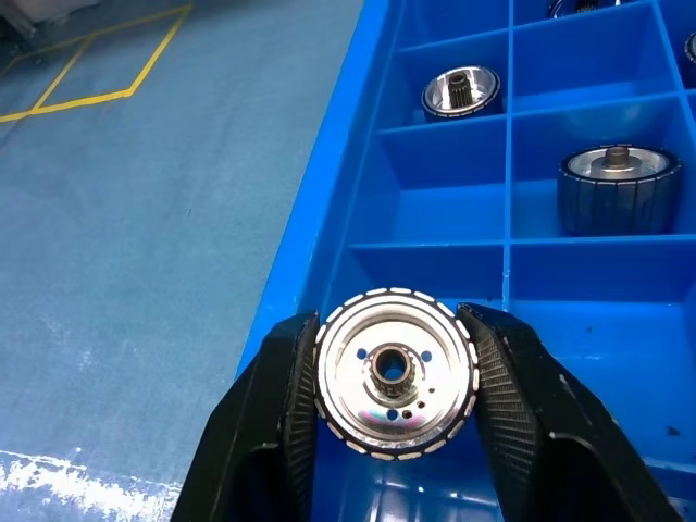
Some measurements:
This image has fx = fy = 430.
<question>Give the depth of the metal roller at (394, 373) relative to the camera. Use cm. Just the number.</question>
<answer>9.6</answer>
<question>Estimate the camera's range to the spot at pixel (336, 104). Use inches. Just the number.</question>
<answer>6.7</answer>
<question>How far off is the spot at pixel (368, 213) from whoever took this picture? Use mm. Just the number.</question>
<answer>167</answer>
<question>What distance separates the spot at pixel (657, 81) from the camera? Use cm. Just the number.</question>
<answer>16.2</answer>
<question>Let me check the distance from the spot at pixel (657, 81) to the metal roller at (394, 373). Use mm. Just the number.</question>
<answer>159</answer>
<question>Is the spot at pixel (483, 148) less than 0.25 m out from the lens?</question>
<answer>Yes.</answer>
